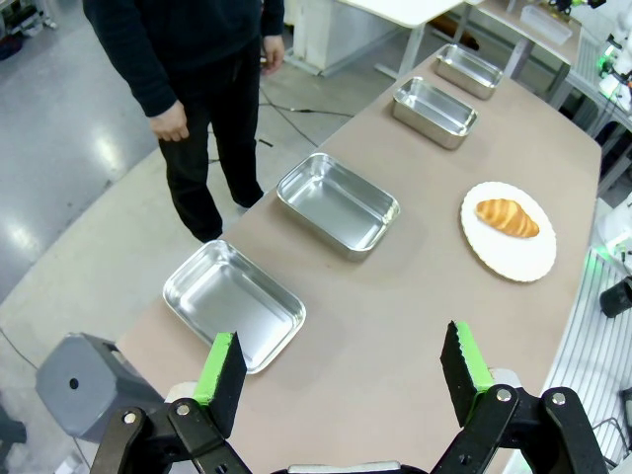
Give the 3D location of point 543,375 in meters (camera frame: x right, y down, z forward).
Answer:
(0.397, 0.233, 0.507)

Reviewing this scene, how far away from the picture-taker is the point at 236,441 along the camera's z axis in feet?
1.419

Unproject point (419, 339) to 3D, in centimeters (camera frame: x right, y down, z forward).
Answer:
(16.0, 15.1, 52.9)

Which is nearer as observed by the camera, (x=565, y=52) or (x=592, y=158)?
(x=592, y=158)

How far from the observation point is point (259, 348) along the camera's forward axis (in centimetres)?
49.9

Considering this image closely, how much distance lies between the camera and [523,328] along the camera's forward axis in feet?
1.796

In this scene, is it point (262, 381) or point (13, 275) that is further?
point (13, 275)

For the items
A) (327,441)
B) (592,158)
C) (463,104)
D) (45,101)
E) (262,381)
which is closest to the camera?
(327,441)

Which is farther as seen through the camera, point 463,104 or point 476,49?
point 476,49

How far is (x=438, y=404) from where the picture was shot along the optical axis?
1.573 feet

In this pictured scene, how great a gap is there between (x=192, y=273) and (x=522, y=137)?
83.2 cm

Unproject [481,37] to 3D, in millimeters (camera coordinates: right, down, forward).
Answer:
(1587, -1971, 2793)

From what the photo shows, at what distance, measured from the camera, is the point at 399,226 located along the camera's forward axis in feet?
2.049

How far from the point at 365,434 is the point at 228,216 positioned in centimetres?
134.7

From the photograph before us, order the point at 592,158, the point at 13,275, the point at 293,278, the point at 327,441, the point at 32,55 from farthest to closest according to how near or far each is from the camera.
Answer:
the point at 32,55 → the point at 13,275 → the point at 592,158 → the point at 293,278 → the point at 327,441

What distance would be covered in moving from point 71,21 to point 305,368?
4138mm

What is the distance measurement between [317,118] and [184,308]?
1.715 metres

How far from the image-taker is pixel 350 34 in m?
2.115

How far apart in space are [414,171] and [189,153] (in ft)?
2.222

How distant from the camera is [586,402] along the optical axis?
62.0cm

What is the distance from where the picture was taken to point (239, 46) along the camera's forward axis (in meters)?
0.762

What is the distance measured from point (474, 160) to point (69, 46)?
3426 millimetres

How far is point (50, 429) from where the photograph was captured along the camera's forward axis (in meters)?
1.089
